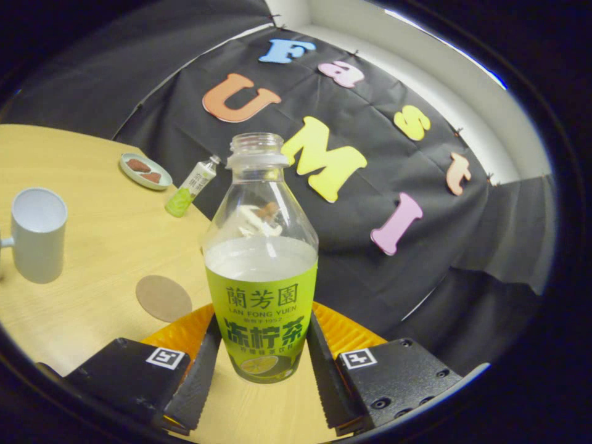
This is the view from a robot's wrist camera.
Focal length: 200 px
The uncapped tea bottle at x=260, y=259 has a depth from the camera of 9 centimeters.
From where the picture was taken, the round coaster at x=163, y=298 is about 24 centimeters away.
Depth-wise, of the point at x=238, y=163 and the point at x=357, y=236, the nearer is the point at x=238, y=163.
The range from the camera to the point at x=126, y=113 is 52 centimeters.
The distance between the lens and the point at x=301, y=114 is 69 centimeters.
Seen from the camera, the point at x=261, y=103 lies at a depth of 66 centimeters.
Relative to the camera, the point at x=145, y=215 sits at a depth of 37 centimeters.
